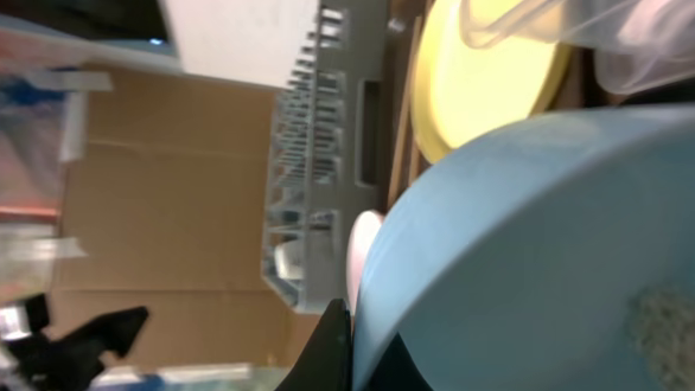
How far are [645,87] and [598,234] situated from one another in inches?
4.89

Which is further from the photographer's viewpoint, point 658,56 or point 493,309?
point 658,56

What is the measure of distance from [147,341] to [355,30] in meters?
0.94

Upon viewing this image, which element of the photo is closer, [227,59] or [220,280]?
[227,59]

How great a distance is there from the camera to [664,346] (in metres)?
0.11

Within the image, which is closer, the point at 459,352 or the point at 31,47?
the point at 459,352

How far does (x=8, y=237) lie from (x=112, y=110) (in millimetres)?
398

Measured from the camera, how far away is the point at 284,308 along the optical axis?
3.667 ft

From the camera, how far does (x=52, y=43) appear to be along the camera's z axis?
1.02 metres

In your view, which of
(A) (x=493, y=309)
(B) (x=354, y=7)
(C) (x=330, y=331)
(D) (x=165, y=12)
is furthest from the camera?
(D) (x=165, y=12)

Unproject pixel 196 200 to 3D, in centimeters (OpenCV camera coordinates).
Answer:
(-42.0, 1.5, 107.5)

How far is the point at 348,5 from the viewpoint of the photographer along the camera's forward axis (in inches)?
20.93

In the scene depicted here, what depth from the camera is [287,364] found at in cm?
110.5

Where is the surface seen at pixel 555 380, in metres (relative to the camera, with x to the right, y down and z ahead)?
(0.067, 0.059, 0.122)

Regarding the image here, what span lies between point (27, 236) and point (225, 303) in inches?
20.24

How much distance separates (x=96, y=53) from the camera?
104.0 centimetres

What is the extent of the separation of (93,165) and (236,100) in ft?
1.36

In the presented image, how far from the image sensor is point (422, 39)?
37.5 centimetres

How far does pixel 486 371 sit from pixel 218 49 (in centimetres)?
99.7

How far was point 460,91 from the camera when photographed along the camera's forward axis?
337 mm

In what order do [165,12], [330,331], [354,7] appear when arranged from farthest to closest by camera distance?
[165,12] > [354,7] > [330,331]

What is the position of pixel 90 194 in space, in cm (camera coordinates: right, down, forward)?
(-66.9, -0.2, 100.3)

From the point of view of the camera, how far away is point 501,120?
0.28 metres
